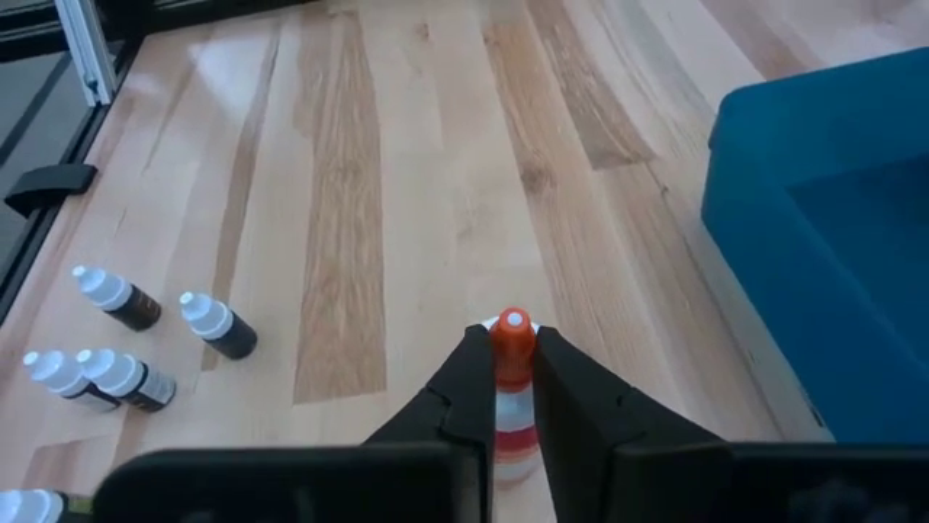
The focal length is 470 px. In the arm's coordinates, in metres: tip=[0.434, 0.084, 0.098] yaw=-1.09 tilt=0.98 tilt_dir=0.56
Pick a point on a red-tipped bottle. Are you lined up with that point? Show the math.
Red-tipped bottle: pixel (514, 411)
Going straight down, the gripper lands at: (519, 460)
Gap right in the picture ≈ -0.001 m
Gap up in the picture ≈ -0.010 m (measured in the arm's xy plane; from this camera angle, the point appears above the landing spot)
Picture right, in the arm's axes = (cos(yaw), sin(yaw)) = (cos(-1.09), sin(-1.09)) = (0.462, -0.887)
Picture up, in the arm's axes = (-sin(yaw), cos(yaw)) = (0.887, 0.462)
Move = gap right × picture right + gap up × picture up = -0.001 × (0.462, -0.887) + (-0.010) × (0.887, 0.462) = (-0.009, -0.004) m
Target = tip + move = (0.434, 0.084) + (-0.009, -0.004) = (0.425, 0.080) m
Length of the move = √((-0.009)² + (-0.004)²) = 0.010 m
Lined up (within 0.02 m)? 0.010 < 0.02, so yes
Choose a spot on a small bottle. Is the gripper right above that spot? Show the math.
Small bottle: pixel (111, 292)
Going straight down, the gripper lands at: (519, 460)
Gap right in the picture ≈ -0.202 m
Gap up in the picture ≈ 0.077 m
Picture right, in the arm's axes = (cos(yaw), sin(yaw)) = (cos(-1.09), sin(-1.09)) = (0.462, -0.887)
Picture up, in the arm's axes = (-sin(yaw), cos(yaw)) = (0.887, 0.462)
Move = gap right × picture right + gap up × picture up = -0.202 × (0.462, -0.887) + 0.077 × (0.887, 0.462) = (-0.025, 0.215) m
Target = tip + move = (0.434, 0.084) + (-0.025, 0.215) = (0.409, 0.299) m
Length of the move = √((-0.025)² + 0.215²) = 0.216 m
Lined up (within 0.02 m)? 0.216 ≥ 0.02, so no
